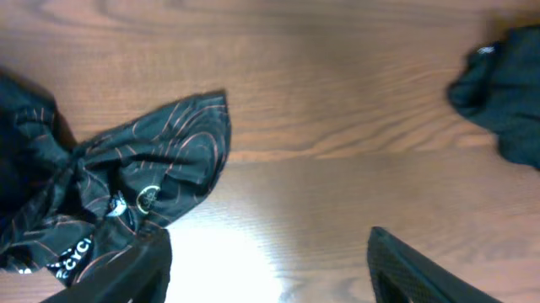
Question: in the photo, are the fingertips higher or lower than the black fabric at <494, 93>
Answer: lower

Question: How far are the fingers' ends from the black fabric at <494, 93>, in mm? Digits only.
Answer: 439

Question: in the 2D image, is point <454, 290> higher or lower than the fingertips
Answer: lower

